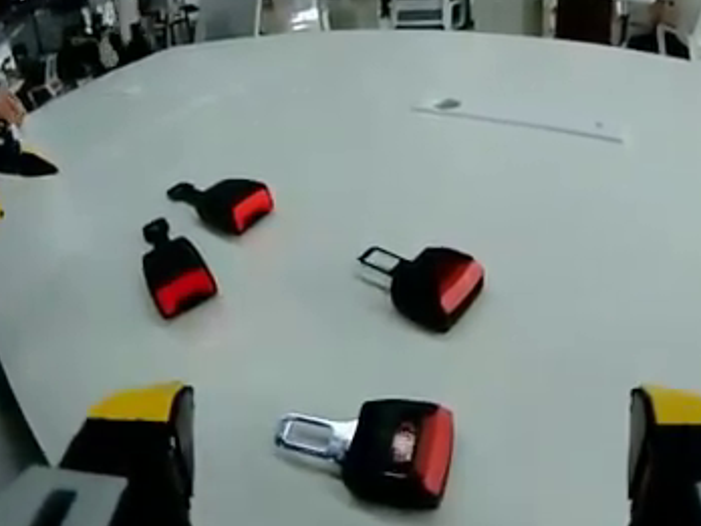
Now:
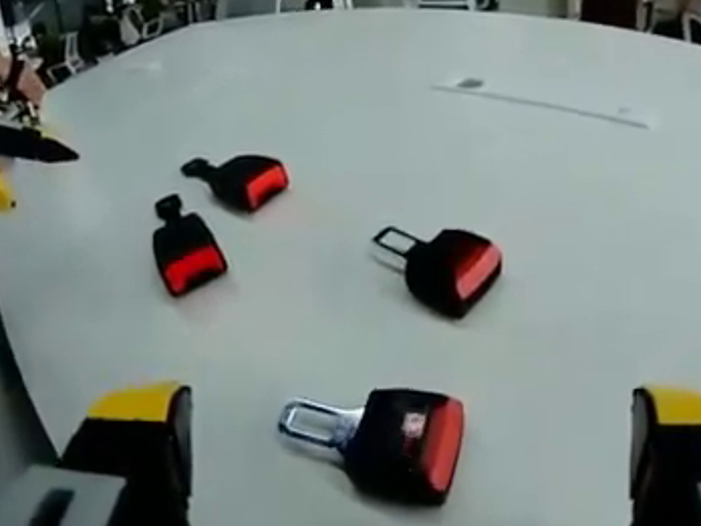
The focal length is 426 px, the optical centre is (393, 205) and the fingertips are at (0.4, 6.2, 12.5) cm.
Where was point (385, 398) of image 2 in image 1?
[377, 408]
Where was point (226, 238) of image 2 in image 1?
[215, 261]
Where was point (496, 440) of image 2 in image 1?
[487, 448]
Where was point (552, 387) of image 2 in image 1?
[539, 395]
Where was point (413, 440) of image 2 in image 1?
[406, 447]
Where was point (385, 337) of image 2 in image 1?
[373, 352]
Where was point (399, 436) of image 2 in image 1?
[392, 444]
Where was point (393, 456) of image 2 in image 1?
[386, 463]
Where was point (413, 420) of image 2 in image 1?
[405, 428]
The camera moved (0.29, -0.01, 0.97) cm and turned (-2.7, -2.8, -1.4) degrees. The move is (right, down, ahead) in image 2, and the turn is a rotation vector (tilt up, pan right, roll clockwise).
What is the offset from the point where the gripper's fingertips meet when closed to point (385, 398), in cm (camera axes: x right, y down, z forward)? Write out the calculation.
Same point in image 1: (377, 408)
Lens distortion: too large to triangulate
Depth ≈ 18.4 cm
Right of the camera ≈ -0.3 cm
Down from the camera ≈ 9.0 cm
Offset = (right, down, depth) - fingertips = (-0.3, 9.0, 18.4) - (0.4, 6.2, 12.5) = (-0.7, 2.8, 5.9) cm
Would the fingertips close on that exact spot? no
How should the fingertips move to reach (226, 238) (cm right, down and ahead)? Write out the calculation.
Same point in image 1: (215, 261)
Lens distortion: too large to triangulate
Depth ≈ 33.8 cm
Right of the camera ≈ -14.0 cm
Down from the camera ≈ 2.8 cm
Offset = (right, down, depth) - fingertips = (-14.0, 2.8, 33.8) - (0.4, 6.2, 12.5) = (-14.4, -3.4, 21.3) cm
Would the fingertips close on that exact spot? no
